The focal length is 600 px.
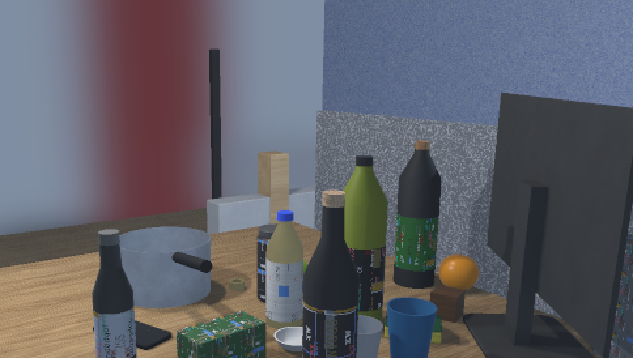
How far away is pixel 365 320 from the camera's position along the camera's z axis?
36.86 inches

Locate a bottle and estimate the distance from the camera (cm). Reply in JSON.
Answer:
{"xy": [330, 315], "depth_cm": 78.9}

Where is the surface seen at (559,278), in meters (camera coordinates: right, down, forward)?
(0.357, 0.151, 0.929)

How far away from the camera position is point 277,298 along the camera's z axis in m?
1.062

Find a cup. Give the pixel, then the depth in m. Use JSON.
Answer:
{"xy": [410, 332], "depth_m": 0.913}

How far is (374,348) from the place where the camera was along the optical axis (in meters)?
0.888

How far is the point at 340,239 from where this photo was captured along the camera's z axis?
2.616ft

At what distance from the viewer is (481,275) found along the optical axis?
4.704 ft

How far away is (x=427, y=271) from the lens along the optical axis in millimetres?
1304

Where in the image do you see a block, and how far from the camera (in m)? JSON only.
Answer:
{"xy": [449, 302], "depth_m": 1.133}

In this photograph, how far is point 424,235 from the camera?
128.7 cm

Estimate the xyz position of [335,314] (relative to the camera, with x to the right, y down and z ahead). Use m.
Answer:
(0.024, 0.179, 0.789)

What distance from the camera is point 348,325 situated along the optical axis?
800 millimetres
